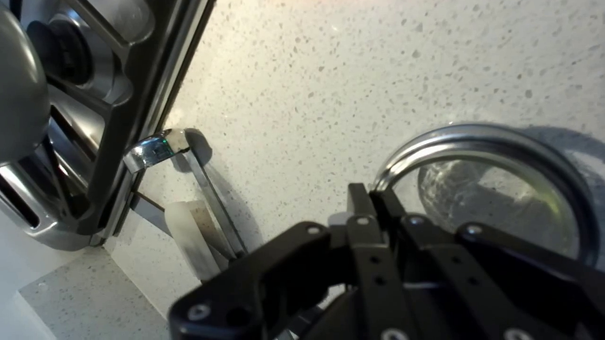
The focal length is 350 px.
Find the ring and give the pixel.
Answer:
(472, 138)

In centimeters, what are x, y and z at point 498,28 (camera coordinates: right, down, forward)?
(10.0, -7.4, 18.0)

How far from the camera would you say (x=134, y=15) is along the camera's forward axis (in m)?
0.33

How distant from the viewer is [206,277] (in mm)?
353

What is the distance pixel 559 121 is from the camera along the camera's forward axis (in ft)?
0.59

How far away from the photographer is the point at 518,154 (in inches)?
6.43

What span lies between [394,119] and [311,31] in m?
0.08

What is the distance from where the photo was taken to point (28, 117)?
0.30 meters

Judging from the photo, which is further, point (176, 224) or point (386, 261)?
point (176, 224)

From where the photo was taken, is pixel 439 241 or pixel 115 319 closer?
pixel 439 241

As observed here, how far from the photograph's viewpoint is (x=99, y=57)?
375 millimetres

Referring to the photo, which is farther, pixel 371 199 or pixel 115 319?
pixel 115 319

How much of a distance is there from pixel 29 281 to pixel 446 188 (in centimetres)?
48.6

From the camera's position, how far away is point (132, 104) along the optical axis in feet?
0.95

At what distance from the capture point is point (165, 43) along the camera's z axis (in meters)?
0.26

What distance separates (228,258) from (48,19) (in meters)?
0.33

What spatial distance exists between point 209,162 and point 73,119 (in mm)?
227

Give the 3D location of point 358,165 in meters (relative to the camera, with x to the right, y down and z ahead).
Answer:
(0.038, -0.004, 0.246)
